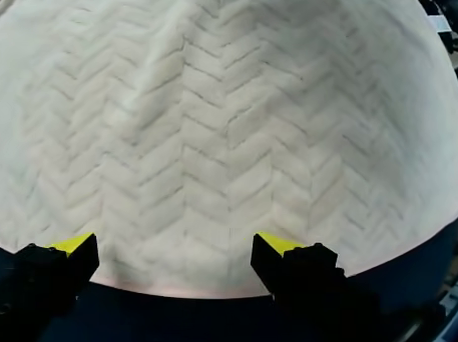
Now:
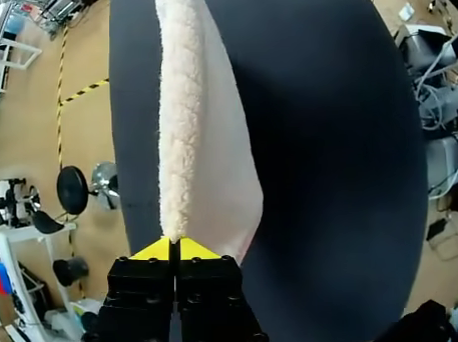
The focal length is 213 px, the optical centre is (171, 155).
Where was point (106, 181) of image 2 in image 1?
hidden
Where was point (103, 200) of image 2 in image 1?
hidden
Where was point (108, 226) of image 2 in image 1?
hidden
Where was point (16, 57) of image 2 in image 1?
out of view
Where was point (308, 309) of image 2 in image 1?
out of view
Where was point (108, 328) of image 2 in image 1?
on the gripper
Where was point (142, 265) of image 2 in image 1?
on the gripper
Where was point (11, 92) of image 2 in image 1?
out of view
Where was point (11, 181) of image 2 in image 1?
out of view
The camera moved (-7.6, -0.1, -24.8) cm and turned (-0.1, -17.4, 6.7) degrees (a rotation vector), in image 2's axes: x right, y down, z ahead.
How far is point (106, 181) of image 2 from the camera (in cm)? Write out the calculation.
In image 1: hidden, so can't triangulate
Estimated depth ≈ 148.3 cm
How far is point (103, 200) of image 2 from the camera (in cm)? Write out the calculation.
In image 1: hidden, so can't triangulate
Estimated depth ≈ 152.3 cm
